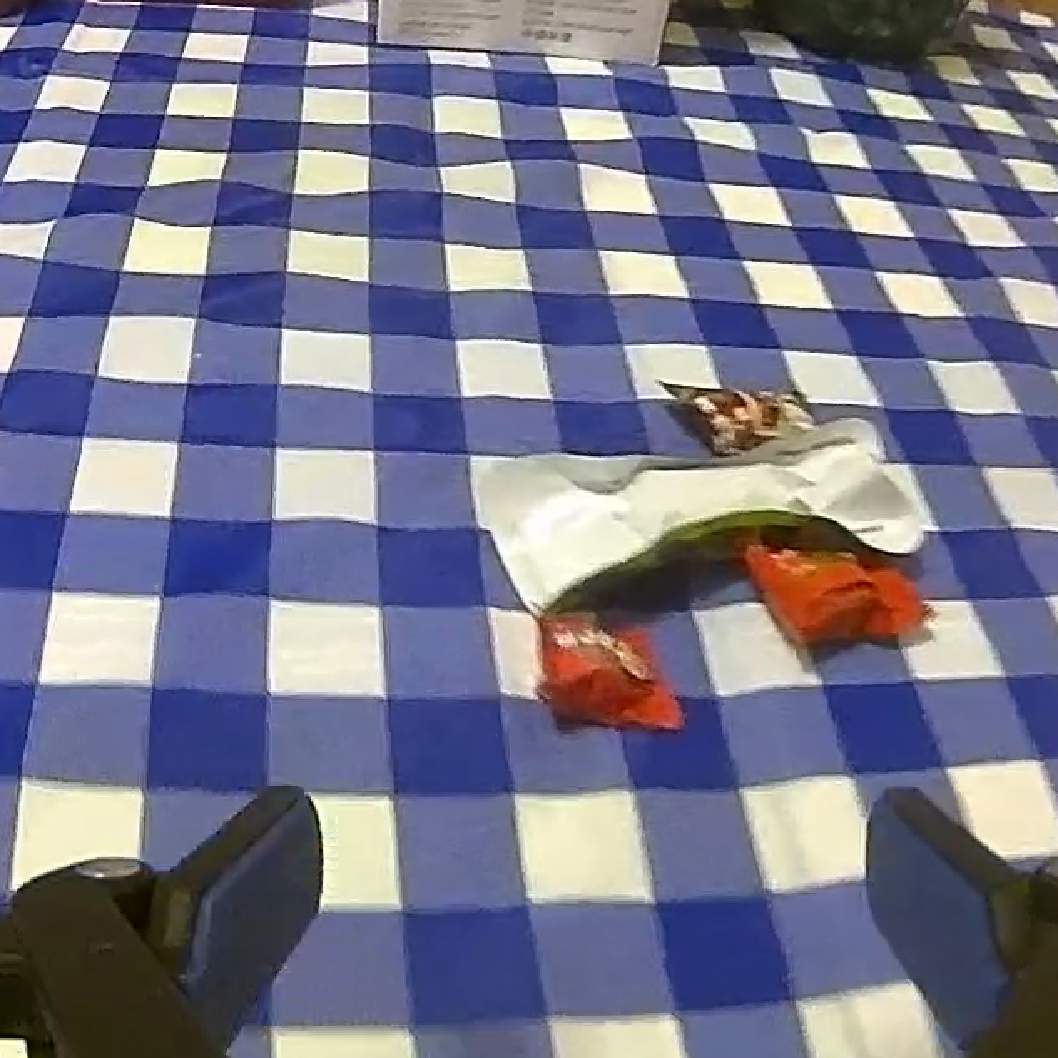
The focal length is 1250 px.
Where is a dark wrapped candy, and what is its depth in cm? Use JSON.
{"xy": [736, 417], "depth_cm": 36.3}
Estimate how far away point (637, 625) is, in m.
0.32
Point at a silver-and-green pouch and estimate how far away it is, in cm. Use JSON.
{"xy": [699, 508], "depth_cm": 32.2}
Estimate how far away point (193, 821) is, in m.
0.25
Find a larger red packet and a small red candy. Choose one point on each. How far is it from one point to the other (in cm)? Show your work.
Larger red packet: at (833, 594), depth ≈ 31.5 cm
Small red candy: at (607, 672), depth ≈ 29.0 cm
Gap across the image ≈ 6.0 cm
Depth gap = 31.5 − 29.0 = 2.5 cm
Total distance = √(gap across the image² + depth gap²) = √(6.0² + 2.5²) = 6.5 cm
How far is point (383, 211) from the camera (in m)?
0.44
